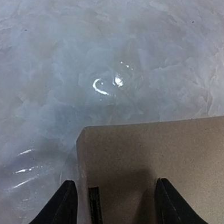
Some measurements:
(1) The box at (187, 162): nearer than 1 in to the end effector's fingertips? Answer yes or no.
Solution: No.
